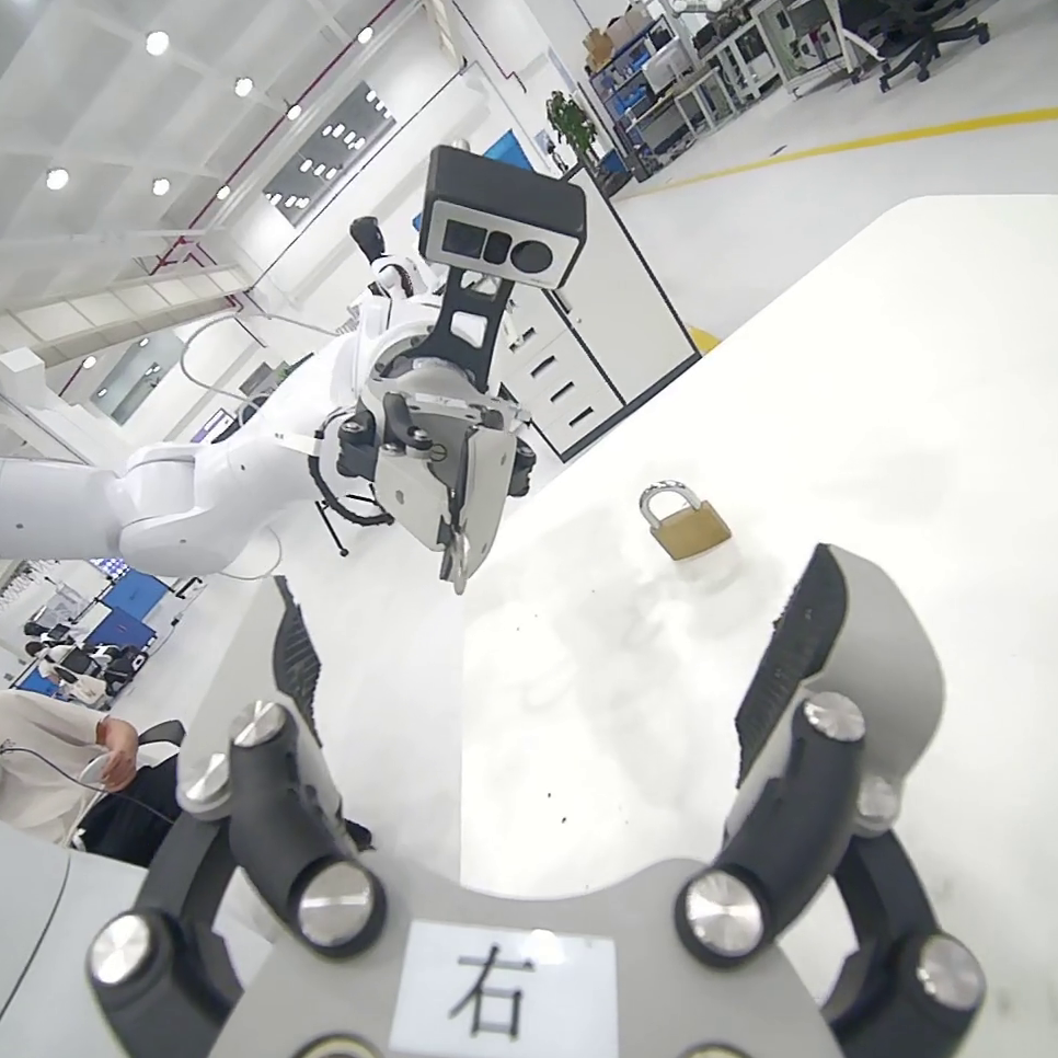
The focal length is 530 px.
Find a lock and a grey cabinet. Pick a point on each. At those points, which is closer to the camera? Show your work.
Lock: pixel (686, 528), depth ≈ 35.9 cm
Grey cabinet: pixel (571, 372), depth ≈ 199.5 cm
Compare the depths: 35.9 < 199.5
Closer: lock
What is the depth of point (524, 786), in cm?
33.9
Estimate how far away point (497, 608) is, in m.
0.522
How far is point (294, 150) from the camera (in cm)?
512.6
